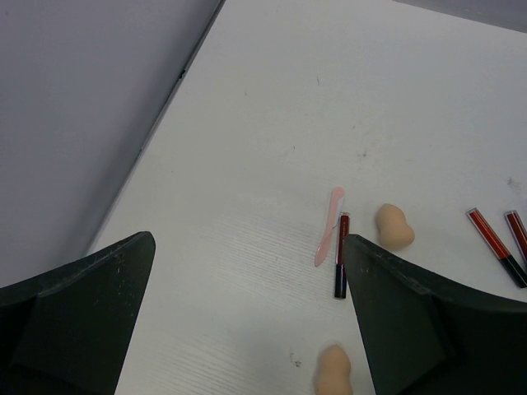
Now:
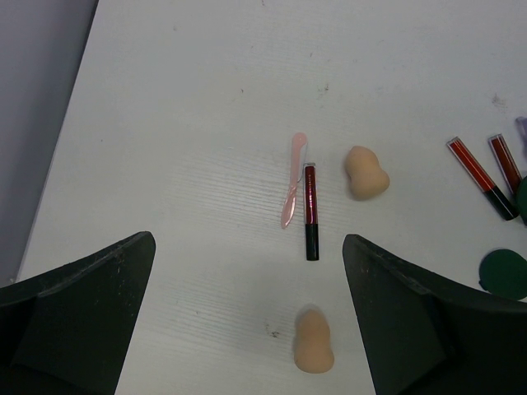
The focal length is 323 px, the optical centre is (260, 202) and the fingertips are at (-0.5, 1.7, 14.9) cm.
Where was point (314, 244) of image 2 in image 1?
[342, 283]
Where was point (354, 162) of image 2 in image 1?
[384, 216]
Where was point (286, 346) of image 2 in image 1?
[307, 376]
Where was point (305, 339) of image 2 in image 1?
[326, 369]
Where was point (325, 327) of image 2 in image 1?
[347, 361]
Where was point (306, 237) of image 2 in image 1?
[336, 276]
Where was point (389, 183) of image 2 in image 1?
[414, 238]
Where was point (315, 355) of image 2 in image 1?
[335, 385]
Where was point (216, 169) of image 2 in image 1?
[264, 207]
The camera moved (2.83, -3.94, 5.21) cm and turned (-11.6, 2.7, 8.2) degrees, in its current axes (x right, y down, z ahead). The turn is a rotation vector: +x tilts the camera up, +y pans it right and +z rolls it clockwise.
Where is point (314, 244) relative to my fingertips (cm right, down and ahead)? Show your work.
Same point in image 1: (342, 283)
Lens distortion: small
Corrected for the turn = (342, 283) rotated by (11.6, -2.7, -8.2) degrees = (330, 205)
Disparity in y = 205 − 244 = -39 px
Pixels from centre = 205 − 202 = 3 px
Depth = (focal length × move down − pixels from centre × move ahead) ÷ disparity = (323 × (-3.94) − 3 × 5.21) ÷ (-39) = (-1272.62 − 15.63) ÷ (-39) = -1288.25 ÷ (-39) = 33.0 cm
Right of the camera = (x − centre x) × depth ÷ focal length = (314 − 260) × 33.0 ÷ 323 = 5.5 cm
Down from the camera = (y − centre y) × depth ÷ focal length = (244 − 202) × 33.0 ÷ 323 = 4.3 cm
From the fingertips = (right, down, depth) − fingertips = (5.5, 4.3, 33.0) − (-0.5, 1.7, 14.9) = (6.0, 2.6, 18.1) cm
Is that point where the fingertips would close? no
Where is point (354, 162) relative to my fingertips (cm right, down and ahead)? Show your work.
Same point in image 1: (384, 216)
Lens distortion: small
Corrected for the turn = (384, 216) rotated by (11.6, -2.7, -8.2) degrees = (365, 134)
Disparity in y = 134 − 162 = -28 px
Pixels from centre = 134 − 202 = -68 px
Depth = (focal length × move down − pixels from centre × move ahead) ÷ disparity = (323 × (-3.94) − (-68) × 5.21) ÷ (-28) = (-1272.62 − (-354.28)) ÷ (-28) = -918.34 ÷ (-28) = 32.8 cm
Right of the camera = (x − centre x) × depth ÷ focal length = (354 − 260) × 32.8 ÷ 323 = 9.5 cm
Down from the camera = (y − centre y) × depth ÷ focal length = (162 − 202) × 32.8 ÷ 323 = -4.1 cm
From the fingertips = (right, down, depth) − fingertips = (9.5, -4.1, 32.8) − (-0.5, 1.7, 14.9) = (10.0, -5.8, 17.9) cm
Is that point where the fingertips would close? no
